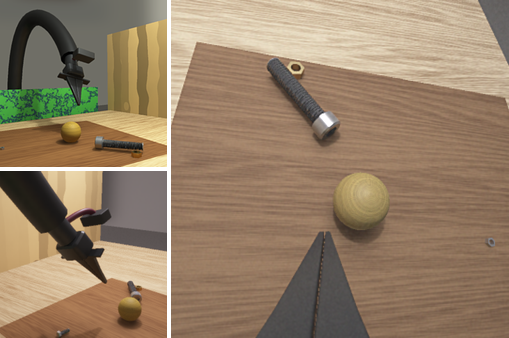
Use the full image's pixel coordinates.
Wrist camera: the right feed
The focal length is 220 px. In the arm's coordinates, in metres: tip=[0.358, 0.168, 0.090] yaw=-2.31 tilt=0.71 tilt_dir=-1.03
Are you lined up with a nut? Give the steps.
Nut: at (297, 67)
Going straight down, the gripper lands at: (309, 241)
Error right in the image ≈ -0.025 m
Error up in the image ≈ 0.218 m
Image right, in the arm's axes = (cos(yaw), sin(yaw)) = (cos(-2.31), sin(-2.31)) = (-0.674, -0.739)
Image up, in the arm's axes = (-sin(yaw), cos(yaw)) = (0.739, -0.674)
Move = error right * image right + error up * image up = -0.025 * (-0.674, -0.739) + 0.218 * (0.739, -0.674) = (0.178, -0.128) m
Goal = tip + move = (0.358, 0.168) + (0.178, -0.128) = (0.536, 0.040) m
Length of the move = sqrt(0.178^2 + (-0.128)^2) = 0.219 m
Lined up (within 0.02 m)? 0.219 >= 0.02, so no
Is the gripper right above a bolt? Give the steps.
Bolt: at (304, 100)
Going straight down, the gripper lands at: (309, 241)
Error right in the image ≈ -0.014 m
Error up in the image ≈ 0.154 m
Image right, in the arm's axes = (cos(yaw), sin(yaw)) = (cos(-2.31), sin(-2.31)) = (-0.674, -0.739)
Image up, in the arm's axes = (-sin(yaw), cos(yaw)) = (0.739, -0.674)
Move = error right * image right + error up * image up = -0.014 * (-0.674, -0.739) + 0.154 * (0.739, -0.674) = (0.123, -0.093) m
Goal = tip + move = (0.358, 0.168) + (0.123, -0.093) = (0.481, 0.075) m
Length of the move = sqrt(0.123^2 + (-0.093)^2) = 0.154 m
Lined up (within 0.02 m)? 0.154 >= 0.02, so no
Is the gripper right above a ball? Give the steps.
Ball: at (361, 201)
Going straight down, the gripper lands at: (309, 241)
Error right in the image ≈ 0.039 m
Error up in the image ≈ 0.031 m
Image right, in the arm's axes = (cos(yaw), sin(yaw)) = (cos(-2.31), sin(-2.31)) = (-0.674, -0.739)
Image up, in the arm's axes = (-sin(yaw), cos(yaw)) = (0.739, -0.674)
Move = error right * image right + error up * image up = 0.039 * (-0.674, -0.739) + 0.031 * (0.739, -0.674) = (-0.003, -0.050) m
Goal = tip + move = (0.358, 0.168) + (-0.003, -0.050) = (0.355, 0.118) m
Length of the move = sqrt((-0.003)^2 + (-0.050)^2) = 0.050 m
Lined up (within 0.02 m)? 0.050 >= 0.02, so no
